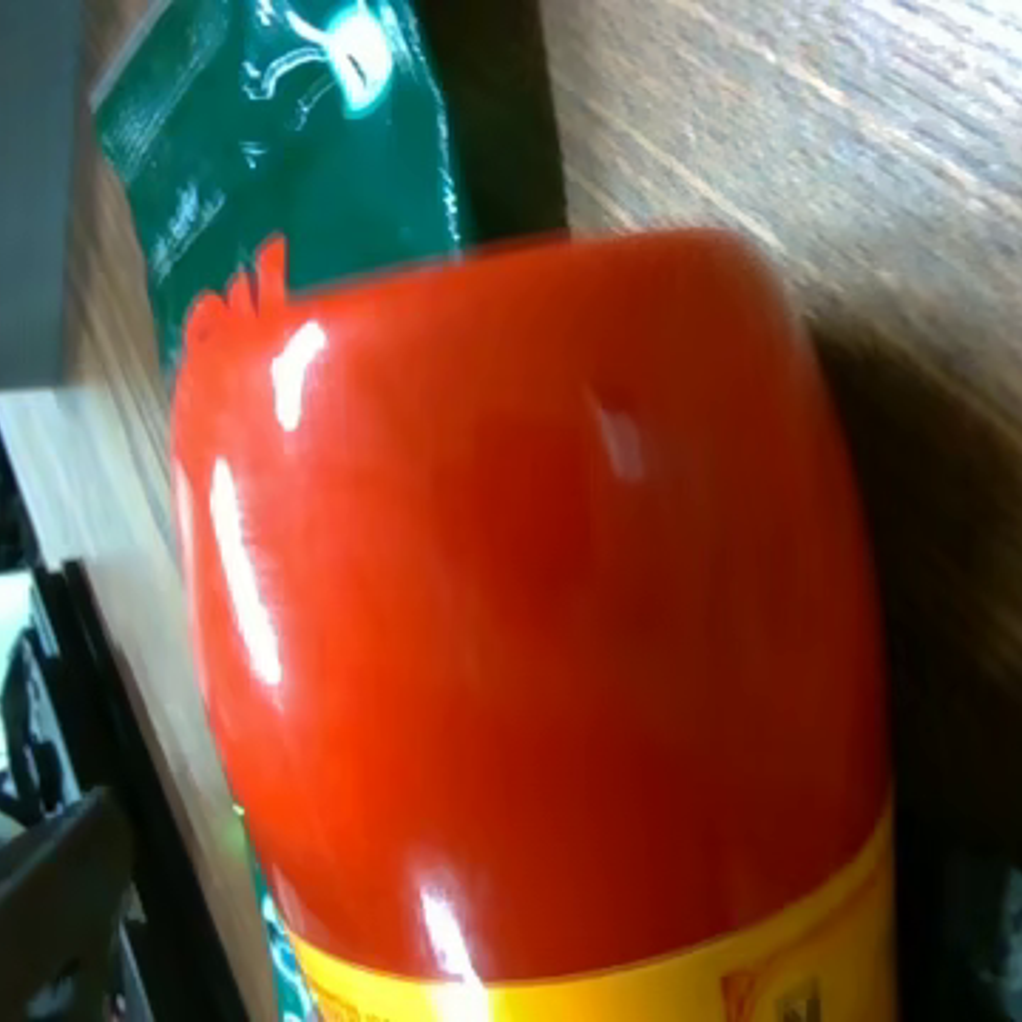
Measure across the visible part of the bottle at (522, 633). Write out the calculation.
Physical size ≈ 5.9 cm
Edge pixels: (194, 645), (878, 621)
Size in the image = √((878 − 194)² + (645 − 621)²) = 684 px
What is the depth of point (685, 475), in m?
0.067
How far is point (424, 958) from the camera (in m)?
0.071
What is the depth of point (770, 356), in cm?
7.2
